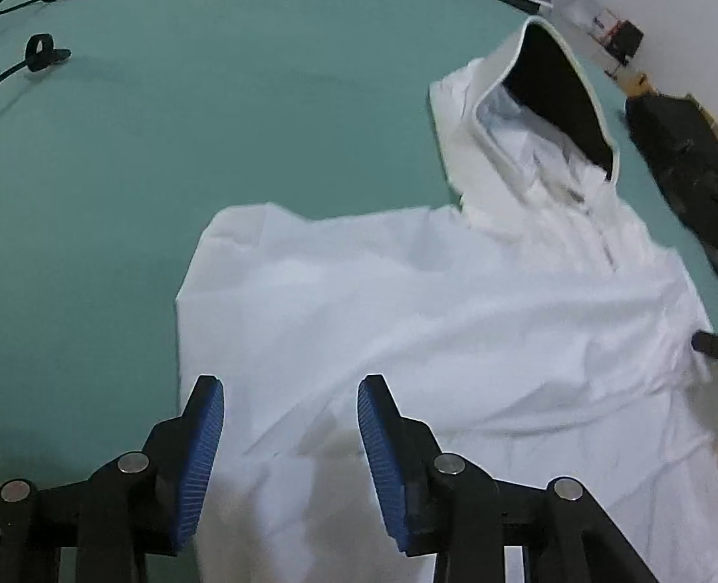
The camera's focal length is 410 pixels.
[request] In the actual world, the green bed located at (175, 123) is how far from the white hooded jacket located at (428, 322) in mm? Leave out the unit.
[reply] 175
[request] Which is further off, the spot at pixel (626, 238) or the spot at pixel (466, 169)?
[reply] spot at pixel (626, 238)
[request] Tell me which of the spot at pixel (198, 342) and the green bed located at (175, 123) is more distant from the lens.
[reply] green bed located at (175, 123)
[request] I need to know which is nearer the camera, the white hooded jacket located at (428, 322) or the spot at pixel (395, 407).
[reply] spot at pixel (395, 407)
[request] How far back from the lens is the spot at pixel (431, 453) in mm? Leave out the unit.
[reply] 86
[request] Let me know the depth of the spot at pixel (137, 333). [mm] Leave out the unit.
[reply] 139
